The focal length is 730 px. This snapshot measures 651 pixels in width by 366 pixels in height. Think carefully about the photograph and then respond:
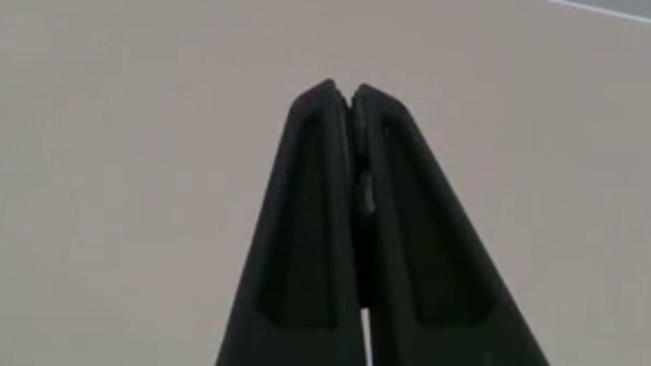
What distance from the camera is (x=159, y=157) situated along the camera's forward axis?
390 millimetres

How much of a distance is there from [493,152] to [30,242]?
0.253m

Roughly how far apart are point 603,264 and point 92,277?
9.67 inches

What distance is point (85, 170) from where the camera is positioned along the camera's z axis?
376 millimetres

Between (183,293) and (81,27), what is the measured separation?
0.230 m

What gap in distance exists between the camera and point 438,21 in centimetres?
52.3

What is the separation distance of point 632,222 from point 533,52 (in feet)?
0.518

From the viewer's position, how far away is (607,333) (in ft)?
1.120

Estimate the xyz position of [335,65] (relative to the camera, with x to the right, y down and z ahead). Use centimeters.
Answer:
(0.6, -7.6, 47.2)

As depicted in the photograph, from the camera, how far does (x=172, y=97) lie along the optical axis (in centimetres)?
42.8

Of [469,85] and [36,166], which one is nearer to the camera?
[36,166]

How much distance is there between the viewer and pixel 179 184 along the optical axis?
0.376 m

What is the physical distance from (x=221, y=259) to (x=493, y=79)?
232 mm

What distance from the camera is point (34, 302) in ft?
1.035

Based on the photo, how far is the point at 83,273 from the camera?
33.0 cm

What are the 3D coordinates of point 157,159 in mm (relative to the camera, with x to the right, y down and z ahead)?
(-90, -13, 388)

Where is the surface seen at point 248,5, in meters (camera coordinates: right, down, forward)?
(-0.055, -0.126, 0.512)

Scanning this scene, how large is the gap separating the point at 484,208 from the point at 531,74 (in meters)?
0.139

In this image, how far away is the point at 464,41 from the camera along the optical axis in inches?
19.97
